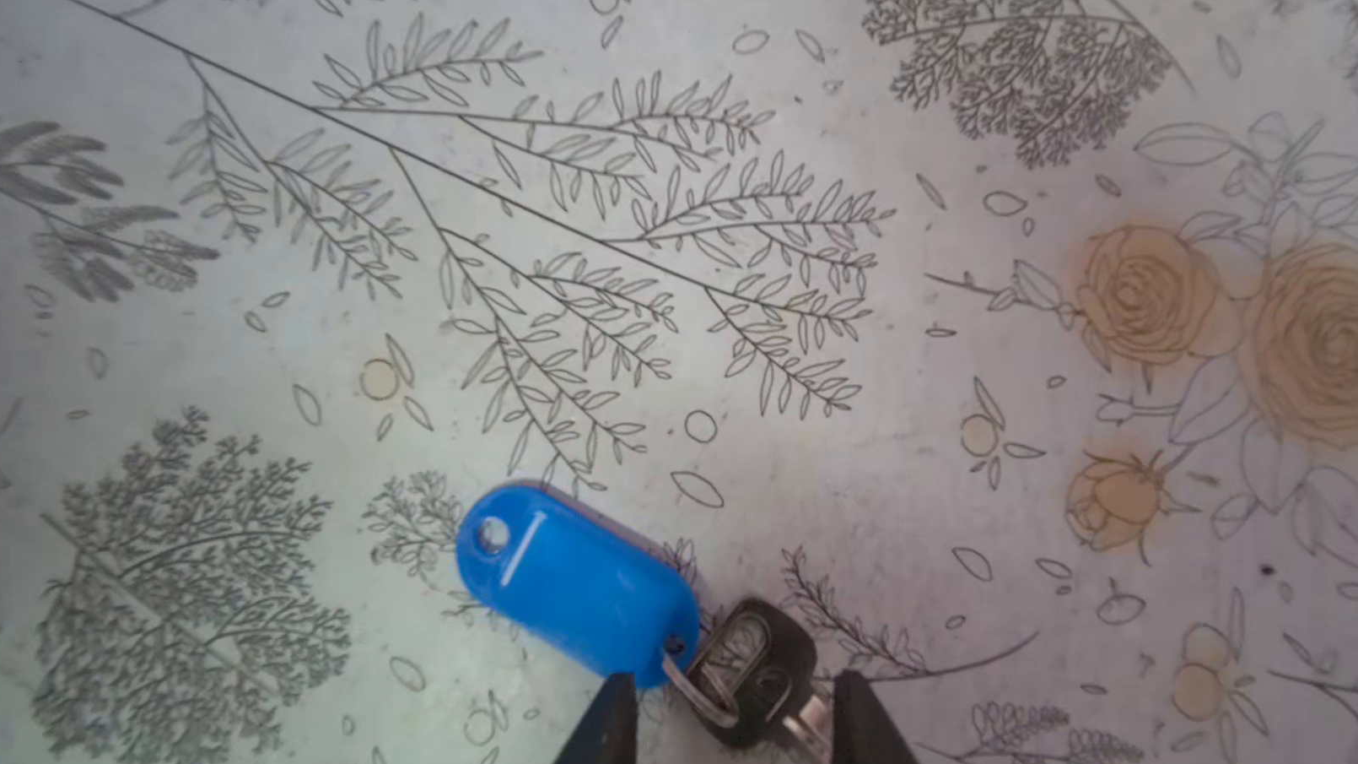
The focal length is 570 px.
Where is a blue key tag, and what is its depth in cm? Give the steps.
Pixel: (544, 564)
Endpoints: (466, 518), (693, 656)
Span in pixels = √((693 − 466)² + (656 − 518)²) = 266 px
True span ≈ 4.9 cm
Depth = focal length × true span / span in pixels = 570 × 4.9 / 266 = 10.5 cm
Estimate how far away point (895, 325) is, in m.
0.11
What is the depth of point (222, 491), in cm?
10.7
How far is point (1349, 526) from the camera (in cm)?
11.5
